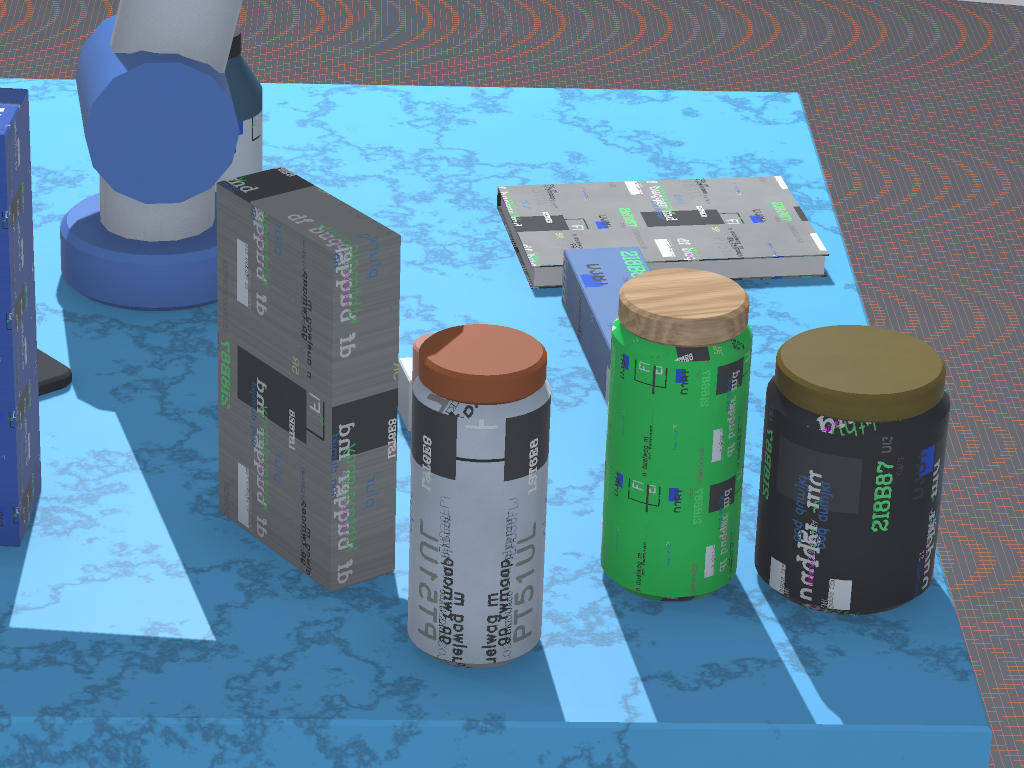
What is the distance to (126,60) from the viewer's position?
1.886 metres

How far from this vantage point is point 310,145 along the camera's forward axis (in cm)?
216.7

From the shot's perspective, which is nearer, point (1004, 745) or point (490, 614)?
point (490, 614)

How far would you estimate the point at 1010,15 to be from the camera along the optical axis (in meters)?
4.739

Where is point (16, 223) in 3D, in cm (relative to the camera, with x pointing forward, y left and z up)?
(162.1, 23.8, 7.7)

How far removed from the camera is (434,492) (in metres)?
1.545

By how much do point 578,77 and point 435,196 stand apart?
2388 millimetres

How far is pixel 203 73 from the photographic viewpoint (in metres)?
1.879

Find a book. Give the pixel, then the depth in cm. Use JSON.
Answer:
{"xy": [665, 226], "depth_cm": 202.9}

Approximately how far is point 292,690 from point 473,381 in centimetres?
17.2

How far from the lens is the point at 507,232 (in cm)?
204.9

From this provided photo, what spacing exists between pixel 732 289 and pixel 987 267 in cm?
237.7

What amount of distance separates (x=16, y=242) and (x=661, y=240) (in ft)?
1.662

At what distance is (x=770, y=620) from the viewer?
163.4 cm

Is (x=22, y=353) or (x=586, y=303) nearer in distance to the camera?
(x=22, y=353)

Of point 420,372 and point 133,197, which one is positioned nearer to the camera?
point 420,372

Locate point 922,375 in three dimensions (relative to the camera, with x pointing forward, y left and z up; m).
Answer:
(1.609, -0.196, 0.004)

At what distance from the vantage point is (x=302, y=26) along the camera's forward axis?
4607mm
